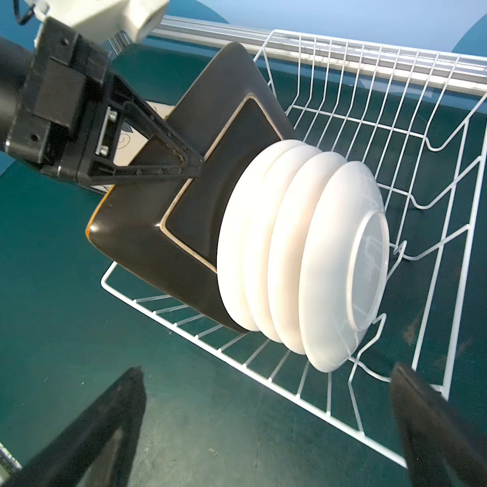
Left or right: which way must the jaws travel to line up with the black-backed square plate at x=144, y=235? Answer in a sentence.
To line up with the black-backed square plate at x=144, y=235, the gripper must shift left.
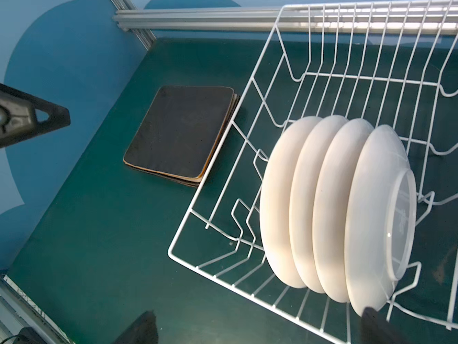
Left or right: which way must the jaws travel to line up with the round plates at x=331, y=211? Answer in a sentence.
To line up with the round plates at x=331, y=211, the gripper must shift right.
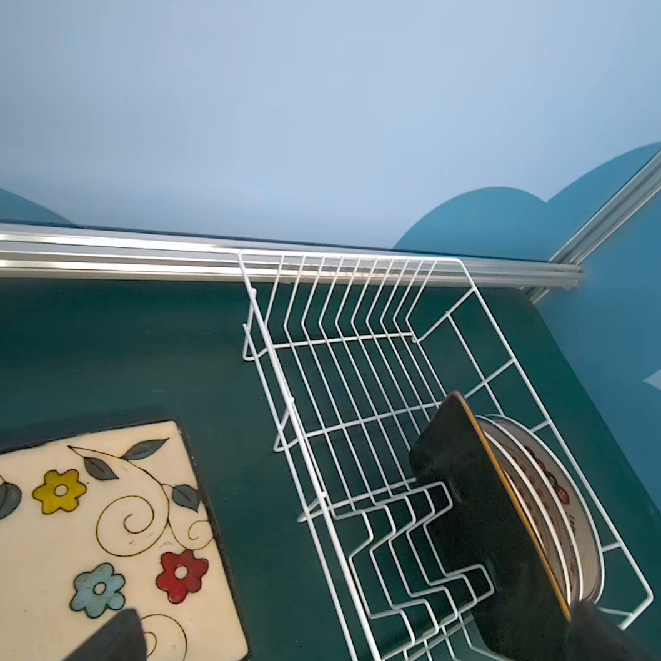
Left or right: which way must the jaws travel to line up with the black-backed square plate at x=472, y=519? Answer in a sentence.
To line up with the black-backed square plate at x=472, y=519, the gripper must shift right.
